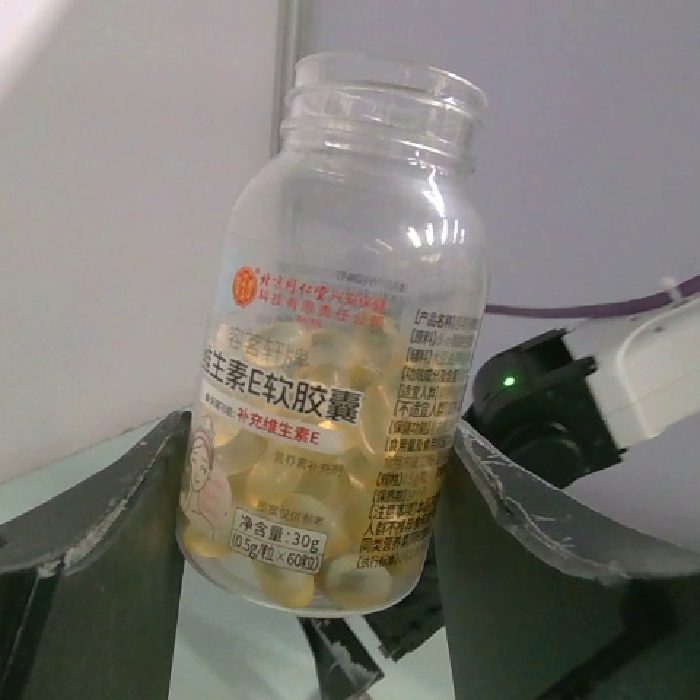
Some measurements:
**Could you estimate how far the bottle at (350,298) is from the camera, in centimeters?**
I'd say 10 cm.

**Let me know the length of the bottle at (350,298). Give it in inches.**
It's about 4 in long.

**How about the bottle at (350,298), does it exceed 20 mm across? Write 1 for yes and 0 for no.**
1

